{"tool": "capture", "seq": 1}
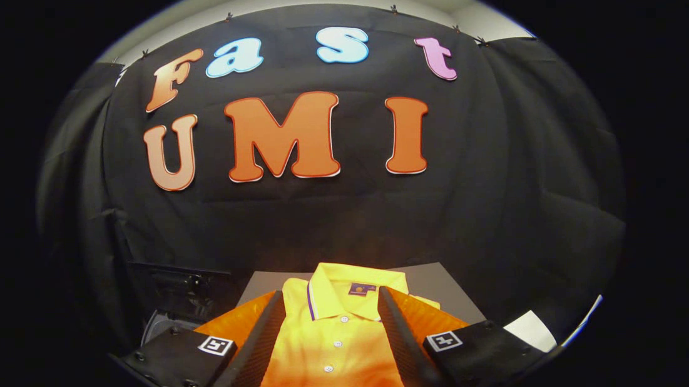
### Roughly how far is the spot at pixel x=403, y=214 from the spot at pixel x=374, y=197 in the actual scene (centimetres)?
13.8

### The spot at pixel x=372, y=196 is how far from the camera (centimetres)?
69.9

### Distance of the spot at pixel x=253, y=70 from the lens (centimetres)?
55.4

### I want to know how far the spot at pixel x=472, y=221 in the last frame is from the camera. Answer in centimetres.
76.6

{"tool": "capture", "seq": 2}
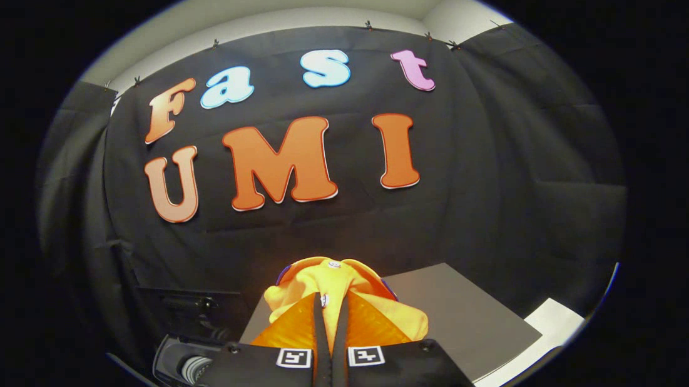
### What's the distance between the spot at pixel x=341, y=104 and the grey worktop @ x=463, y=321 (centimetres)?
76.9

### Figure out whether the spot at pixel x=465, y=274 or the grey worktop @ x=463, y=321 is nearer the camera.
grey worktop @ x=463, y=321

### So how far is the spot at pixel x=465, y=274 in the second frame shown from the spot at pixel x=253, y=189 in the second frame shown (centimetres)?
100.6

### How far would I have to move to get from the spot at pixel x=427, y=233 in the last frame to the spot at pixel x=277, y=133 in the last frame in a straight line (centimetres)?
69.5

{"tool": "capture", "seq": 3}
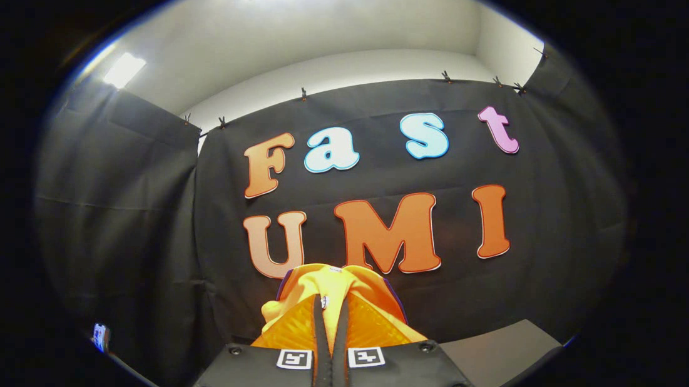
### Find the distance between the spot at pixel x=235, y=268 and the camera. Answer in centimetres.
82.5

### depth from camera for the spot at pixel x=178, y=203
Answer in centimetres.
78.8

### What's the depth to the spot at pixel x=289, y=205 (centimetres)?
84.1

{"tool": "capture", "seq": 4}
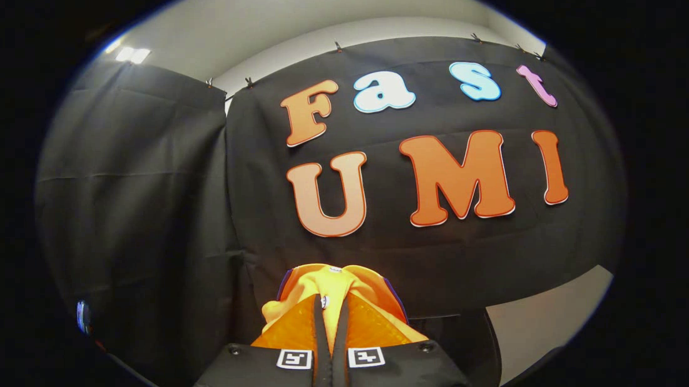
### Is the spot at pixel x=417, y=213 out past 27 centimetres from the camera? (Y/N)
Y.

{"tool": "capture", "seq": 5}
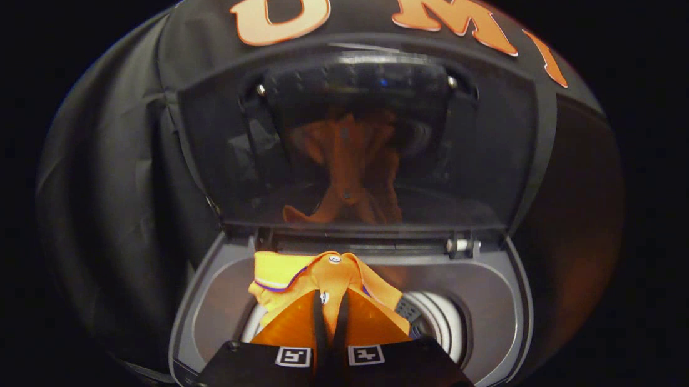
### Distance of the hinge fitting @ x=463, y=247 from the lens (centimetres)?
24.5

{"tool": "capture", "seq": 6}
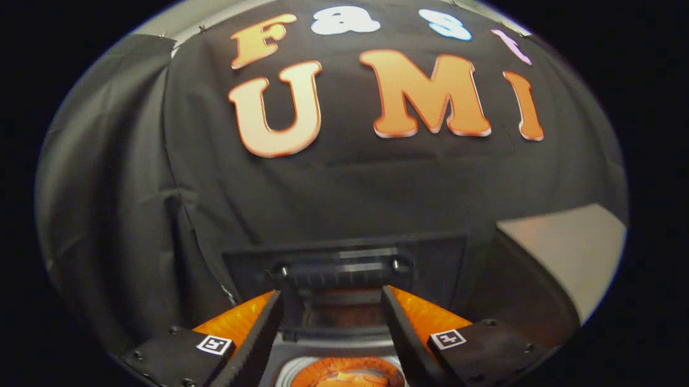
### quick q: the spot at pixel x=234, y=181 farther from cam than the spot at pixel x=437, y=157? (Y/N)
Y.

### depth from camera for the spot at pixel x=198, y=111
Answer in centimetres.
55.7

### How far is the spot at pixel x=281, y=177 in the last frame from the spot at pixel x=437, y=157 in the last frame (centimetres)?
46.8

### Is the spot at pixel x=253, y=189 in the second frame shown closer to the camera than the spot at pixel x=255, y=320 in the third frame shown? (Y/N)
Y.

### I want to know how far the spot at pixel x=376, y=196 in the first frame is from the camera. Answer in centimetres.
70.0

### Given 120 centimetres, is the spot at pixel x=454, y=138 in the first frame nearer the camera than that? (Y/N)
Y.

